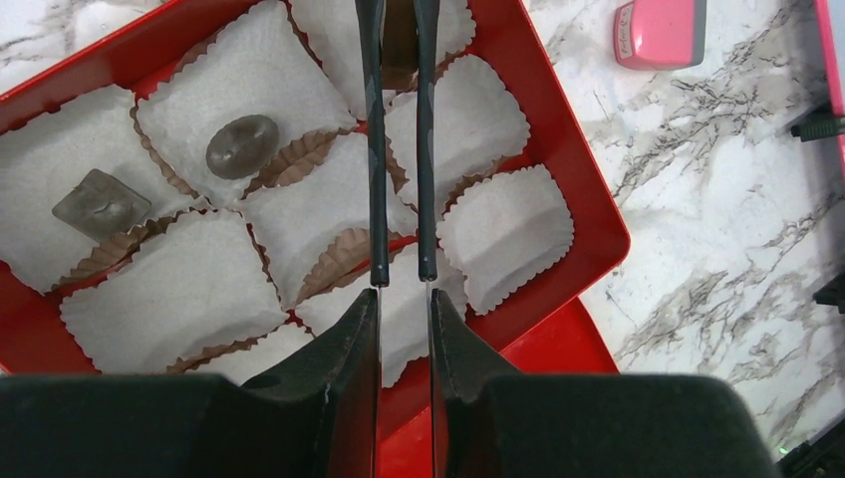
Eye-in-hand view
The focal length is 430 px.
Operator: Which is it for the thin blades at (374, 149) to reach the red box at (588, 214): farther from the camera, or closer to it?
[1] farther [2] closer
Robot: 1
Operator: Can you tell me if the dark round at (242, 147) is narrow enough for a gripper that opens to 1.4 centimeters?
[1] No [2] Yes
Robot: 1
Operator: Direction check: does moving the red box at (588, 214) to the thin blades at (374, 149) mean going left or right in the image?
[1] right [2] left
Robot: 2
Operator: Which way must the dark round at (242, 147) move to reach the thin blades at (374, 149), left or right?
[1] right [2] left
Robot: 1
